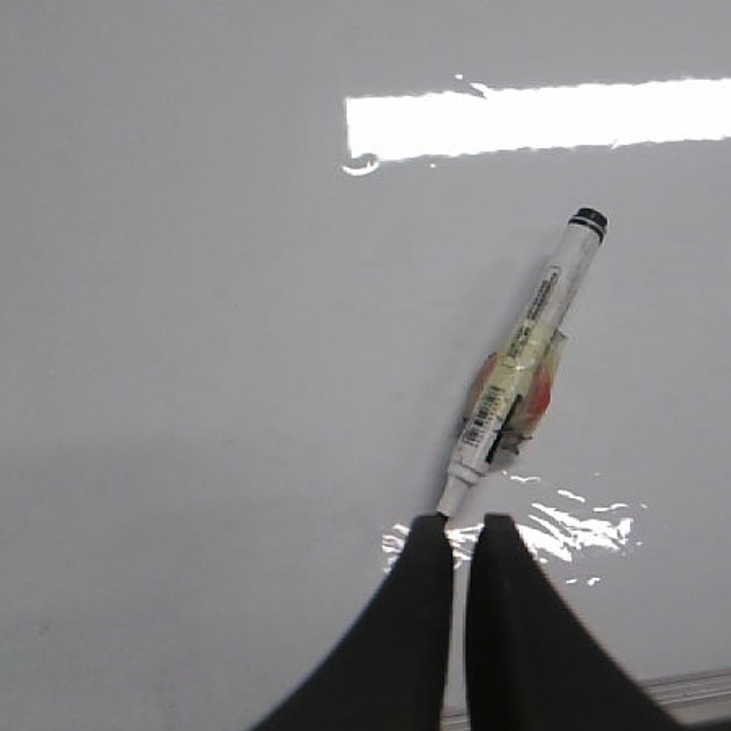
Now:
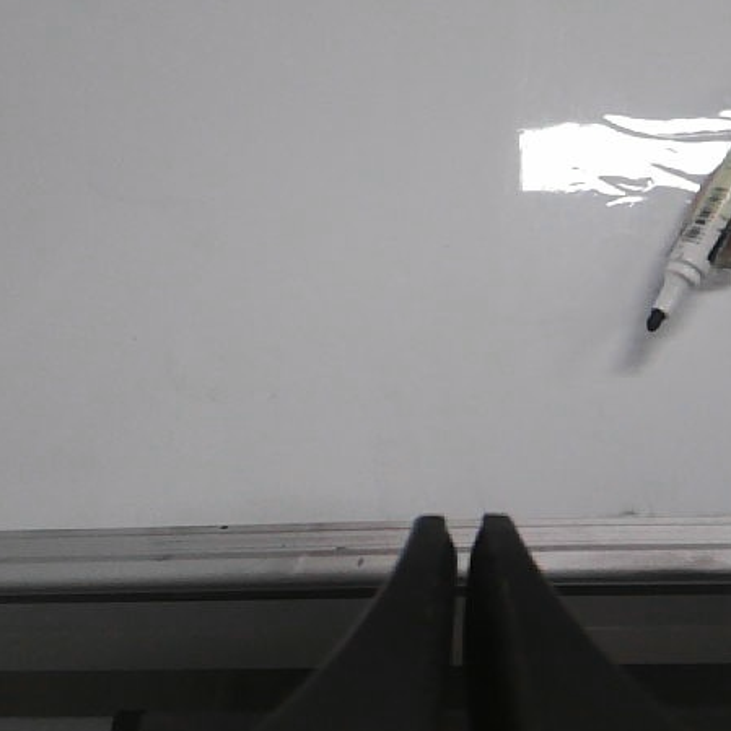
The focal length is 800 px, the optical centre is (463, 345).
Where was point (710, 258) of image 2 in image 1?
[488, 459]
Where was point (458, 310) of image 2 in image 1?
[245, 511]
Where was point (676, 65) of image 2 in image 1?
[456, 237]
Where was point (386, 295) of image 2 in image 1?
[167, 501]
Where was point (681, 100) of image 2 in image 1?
[461, 273]
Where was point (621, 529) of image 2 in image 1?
hidden
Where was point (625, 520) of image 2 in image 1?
hidden
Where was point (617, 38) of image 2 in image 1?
[398, 208]
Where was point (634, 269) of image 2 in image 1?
[421, 453]
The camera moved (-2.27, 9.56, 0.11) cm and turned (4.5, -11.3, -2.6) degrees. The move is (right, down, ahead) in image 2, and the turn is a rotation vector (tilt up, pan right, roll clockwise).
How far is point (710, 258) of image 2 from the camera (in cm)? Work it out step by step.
Same point in image 1: (488, 459)
Lens distortion: small
Without the rotation = (488, 459) rotated by (-4.5, 11.3, 2.6) degrees = (644, 533)
Parallax in y = 533 − 258 = 275 px
Pixels from centre = 533 − 345 = 188 px
Depth = (focal length × move down − pixels from centre × move ahead) / parallax = (800 × 9.56 − 188 × 0.11) / 275 = (7648 − 20.68) / 275 = 7627.32 / 275 = 27.7 cm
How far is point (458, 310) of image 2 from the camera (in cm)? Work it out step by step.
Same point in image 1: (245, 511)
Lens distortion: small
Without the rotation = (245, 511) rotated by (-4.5, 11.3, 2.6) degrees = (397, 565)
Parallax in y = 565 − 310 = 255 px
Pixels from centre = 565 − 345 = 220 px
Depth = (focal length × move down − pixels from centre × move ahead) / parallax = (800 × 9.56 − 220 × 0.11) / 255 = (7648 − 24.2) / 255 = 7623.8 / 255 = 29.9 cm
